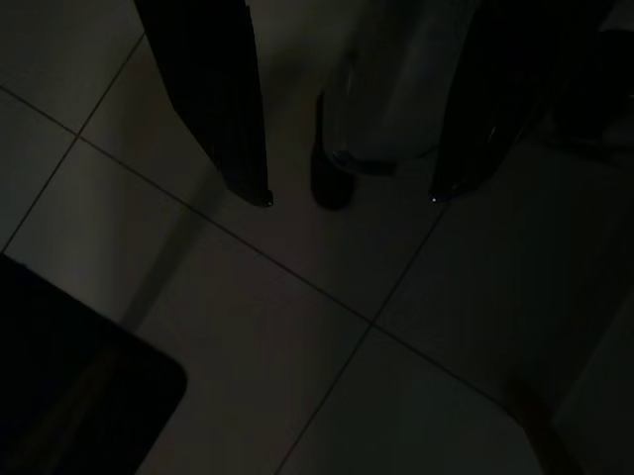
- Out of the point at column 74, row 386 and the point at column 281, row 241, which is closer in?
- the point at column 74, row 386
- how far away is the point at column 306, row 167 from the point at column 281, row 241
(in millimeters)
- 136mm
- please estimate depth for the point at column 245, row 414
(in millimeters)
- 680mm
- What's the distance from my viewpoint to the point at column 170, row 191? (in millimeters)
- 679mm
